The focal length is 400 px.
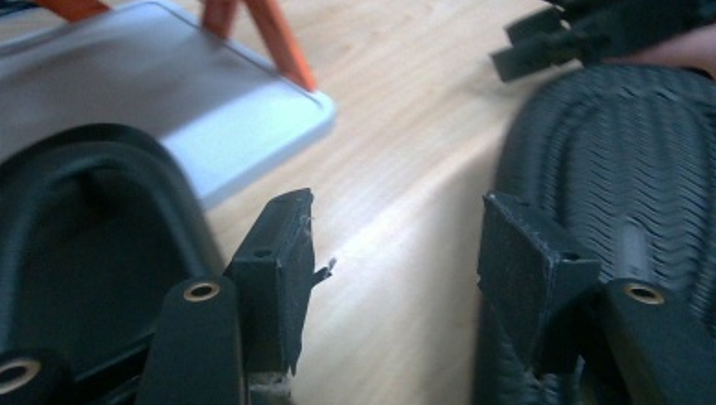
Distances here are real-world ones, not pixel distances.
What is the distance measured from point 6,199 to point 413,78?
0.276m

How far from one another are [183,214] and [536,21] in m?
0.304

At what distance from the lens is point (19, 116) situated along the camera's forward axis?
0.269 meters

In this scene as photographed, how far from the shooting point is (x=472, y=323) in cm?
19.1

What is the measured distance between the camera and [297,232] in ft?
0.288

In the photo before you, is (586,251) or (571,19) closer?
(586,251)

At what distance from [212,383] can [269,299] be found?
0.079 ft

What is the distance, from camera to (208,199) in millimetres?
230

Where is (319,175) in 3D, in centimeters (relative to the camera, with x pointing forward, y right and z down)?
(25.4, -2.5, -1.7)

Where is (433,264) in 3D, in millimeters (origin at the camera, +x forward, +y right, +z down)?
(213, 40, 33)

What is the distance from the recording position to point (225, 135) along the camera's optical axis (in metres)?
0.261

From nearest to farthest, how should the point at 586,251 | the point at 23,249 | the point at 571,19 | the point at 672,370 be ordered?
1. the point at 672,370
2. the point at 586,251
3. the point at 23,249
4. the point at 571,19

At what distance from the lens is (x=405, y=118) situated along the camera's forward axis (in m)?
0.296

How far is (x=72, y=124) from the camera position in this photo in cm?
26.5

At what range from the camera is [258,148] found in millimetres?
254

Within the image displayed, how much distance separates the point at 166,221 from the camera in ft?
0.474

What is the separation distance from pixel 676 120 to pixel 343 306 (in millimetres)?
175

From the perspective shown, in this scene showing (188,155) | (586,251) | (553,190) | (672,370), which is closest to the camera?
(672,370)

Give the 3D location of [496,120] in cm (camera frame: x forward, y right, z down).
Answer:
(29.7, 10.3, -6.1)

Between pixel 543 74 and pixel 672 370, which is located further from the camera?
pixel 543 74

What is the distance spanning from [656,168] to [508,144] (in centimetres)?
5.9

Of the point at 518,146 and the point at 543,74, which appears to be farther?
the point at 543,74

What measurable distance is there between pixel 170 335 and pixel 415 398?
13.6 cm
